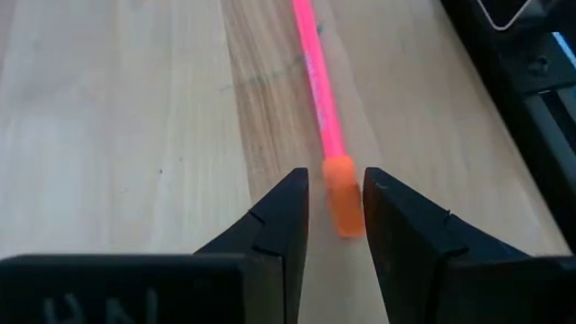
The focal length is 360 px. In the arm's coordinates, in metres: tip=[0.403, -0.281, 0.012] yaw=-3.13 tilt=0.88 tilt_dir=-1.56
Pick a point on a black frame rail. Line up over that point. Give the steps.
Black frame rail: pixel (565, 148)
Spot straight below the gripper: (334, 198)
Error right in the picture: about 0.080 m
Error up in the picture: about 0.017 m
Picture right, in the arm's axes = (cos(yaw), sin(yaw)) = (cos(-3.13), sin(-3.13)) = (-1.000, -0.012)
Picture up, in the arm's axes = (-sin(yaw), cos(yaw)) = (0.012, -1.000)
Move = error right * picture right + error up * picture up = 0.080 * (-1.000, -0.012) + 0.017 * (0.012, -1.000) = (-0.080, -0.018) m
New position = tip + move = (0.403, -0.281) + (-0.080, -0.018) = (0.323, -0.299) m
Distance to move = sqrt((-0.080)^2 + (-0.018)^2) = 0.082 m
Lined up already (within 0.02 m)? 0.082 >= 0.02, so no
